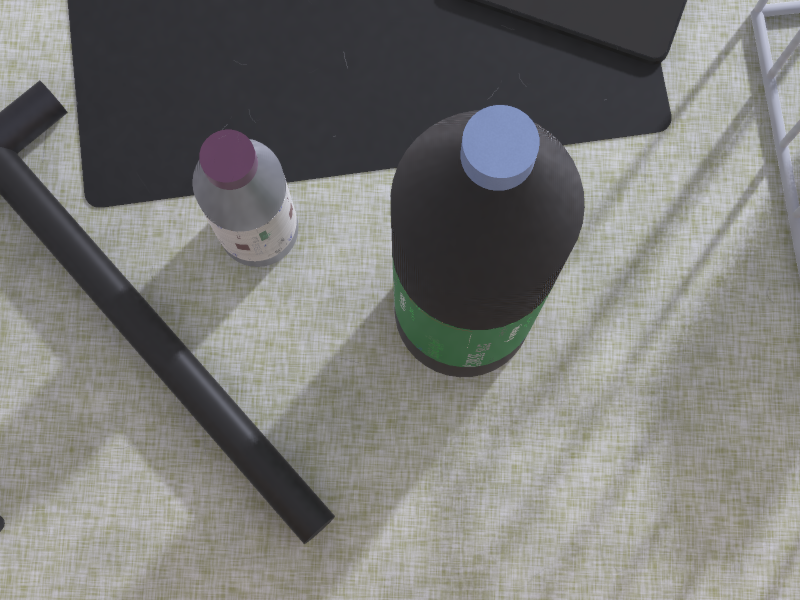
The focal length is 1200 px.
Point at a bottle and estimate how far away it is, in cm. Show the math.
Location: (479, 236)
Endpoints: (390, 195), (555, 281)
Size in the image = sqrt((555 - 390)**2 + (281 - 195)**2) = 186 px
Physical size ~ 8.5 cm
Distance from the camera = focal length * physical size / size in the image = 1200 * 8.5 / 186 = 54.8 cm
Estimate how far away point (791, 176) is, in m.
0.778
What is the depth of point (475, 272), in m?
0.521
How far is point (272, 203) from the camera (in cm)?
68.0
